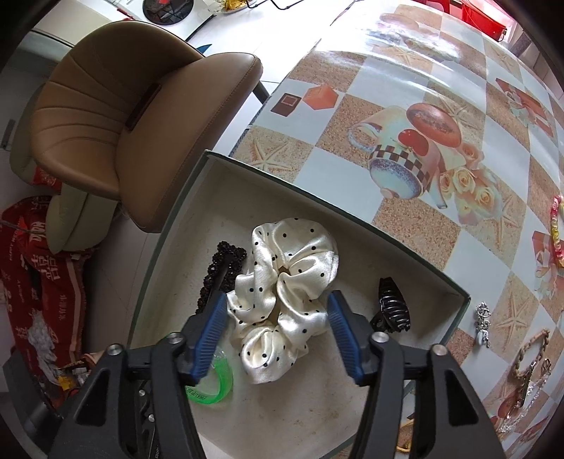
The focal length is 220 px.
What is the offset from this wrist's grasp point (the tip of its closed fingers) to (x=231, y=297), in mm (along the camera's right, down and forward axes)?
(-30, 0, 8)

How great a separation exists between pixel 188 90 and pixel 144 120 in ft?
0.533

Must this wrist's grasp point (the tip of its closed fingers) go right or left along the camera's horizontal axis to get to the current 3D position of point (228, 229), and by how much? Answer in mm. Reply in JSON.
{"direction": "left", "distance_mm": 40}

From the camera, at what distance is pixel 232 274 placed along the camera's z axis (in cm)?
16.2

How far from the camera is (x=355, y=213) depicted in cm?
14.6

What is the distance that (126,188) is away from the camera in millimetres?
444

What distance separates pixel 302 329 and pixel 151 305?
0.149 meters

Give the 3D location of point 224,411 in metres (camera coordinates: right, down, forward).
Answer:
(-0.052, 0.169, 0.163)

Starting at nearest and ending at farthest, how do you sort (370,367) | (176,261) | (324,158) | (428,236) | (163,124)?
(370,367) < (428,236) < (324,158) < (176,261) < (163,124)

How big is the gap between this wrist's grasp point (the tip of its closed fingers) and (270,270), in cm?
2.0

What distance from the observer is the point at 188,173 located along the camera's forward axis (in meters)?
0.396

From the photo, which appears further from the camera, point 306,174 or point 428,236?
point 306,174

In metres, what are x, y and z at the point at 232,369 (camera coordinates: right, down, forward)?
(-0.038, 0.110, 0.161)

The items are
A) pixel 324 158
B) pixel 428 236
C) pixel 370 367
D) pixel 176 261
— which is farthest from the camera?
pixel 176 261

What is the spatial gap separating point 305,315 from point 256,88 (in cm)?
55.2

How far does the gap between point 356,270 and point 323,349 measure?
2.40 inches

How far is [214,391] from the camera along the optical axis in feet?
0.548

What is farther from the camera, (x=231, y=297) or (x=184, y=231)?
(x=184, y=231)

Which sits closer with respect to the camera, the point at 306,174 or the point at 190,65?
the point at 306,174

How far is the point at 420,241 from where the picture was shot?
128mm

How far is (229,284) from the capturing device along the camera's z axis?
0.161 m

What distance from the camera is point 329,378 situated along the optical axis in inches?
5.36

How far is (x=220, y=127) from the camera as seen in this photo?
15.54 inches

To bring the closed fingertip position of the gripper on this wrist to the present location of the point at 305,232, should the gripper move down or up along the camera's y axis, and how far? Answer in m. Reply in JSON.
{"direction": "up", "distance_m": 0.042}

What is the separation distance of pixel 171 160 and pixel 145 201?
10.6 centimetres

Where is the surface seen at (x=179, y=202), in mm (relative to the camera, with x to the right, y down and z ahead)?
(-77, -31, 159)

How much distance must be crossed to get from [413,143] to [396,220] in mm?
66
